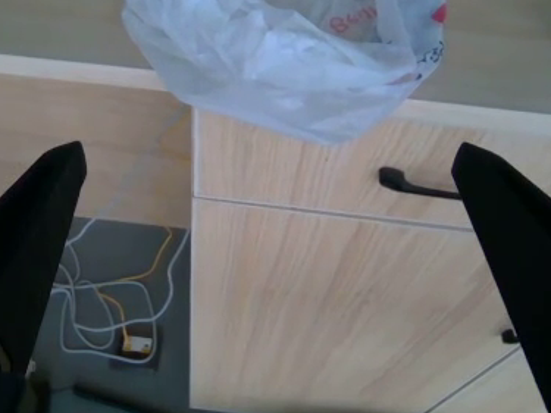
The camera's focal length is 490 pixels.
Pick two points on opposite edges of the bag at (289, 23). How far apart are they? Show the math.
True span ≈ 24.5 cm
Edge pixels: (125, 23), (441, 23)
Span in pixels = 441 − 125 = 316 px
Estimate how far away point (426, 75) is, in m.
0.337
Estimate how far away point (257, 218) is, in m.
0.480
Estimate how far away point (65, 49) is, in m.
0.368
